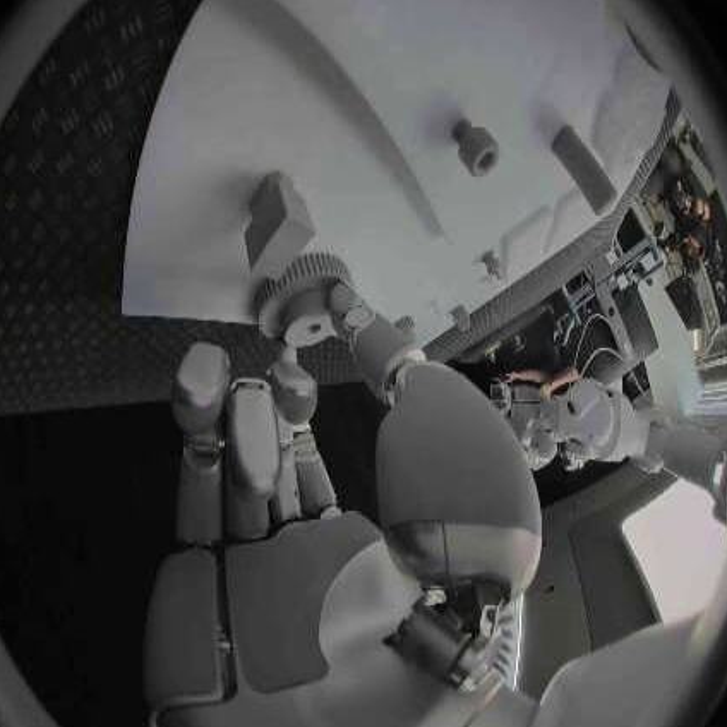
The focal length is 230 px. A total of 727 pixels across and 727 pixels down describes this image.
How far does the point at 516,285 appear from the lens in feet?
1.122

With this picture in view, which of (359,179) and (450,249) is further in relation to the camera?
(450,249)

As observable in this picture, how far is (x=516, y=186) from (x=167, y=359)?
0.250 m

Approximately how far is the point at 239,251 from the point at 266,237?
0.127ft

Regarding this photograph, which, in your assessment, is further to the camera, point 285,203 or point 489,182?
point 489,182

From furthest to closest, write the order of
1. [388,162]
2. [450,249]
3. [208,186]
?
[450,249] > [388,162] > [208,186]

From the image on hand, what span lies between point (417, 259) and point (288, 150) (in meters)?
0.115

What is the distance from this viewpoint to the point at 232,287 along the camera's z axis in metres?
0.106

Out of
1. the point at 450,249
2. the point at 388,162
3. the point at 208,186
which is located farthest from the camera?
the point at 450,249

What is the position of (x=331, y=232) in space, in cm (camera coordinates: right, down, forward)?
(-1.5, -5.2, 10.7)

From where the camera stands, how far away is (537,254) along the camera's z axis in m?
0.240

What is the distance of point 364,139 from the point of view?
7.3cm

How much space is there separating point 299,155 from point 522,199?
15.8cm

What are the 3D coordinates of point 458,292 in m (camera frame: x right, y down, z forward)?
(0.109, -0.065, 0.250)

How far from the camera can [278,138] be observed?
0.197 feet

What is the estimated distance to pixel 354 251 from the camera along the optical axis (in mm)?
126

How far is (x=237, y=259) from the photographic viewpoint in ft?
0.310

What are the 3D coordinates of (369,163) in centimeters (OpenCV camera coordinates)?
(0.4, -6.6, 8.3)

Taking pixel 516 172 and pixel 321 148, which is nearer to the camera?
pixel 321 148

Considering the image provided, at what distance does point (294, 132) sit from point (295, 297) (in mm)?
67

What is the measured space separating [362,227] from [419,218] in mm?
36

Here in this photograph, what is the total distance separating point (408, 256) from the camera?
0.152 meters

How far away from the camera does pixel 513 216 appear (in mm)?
151
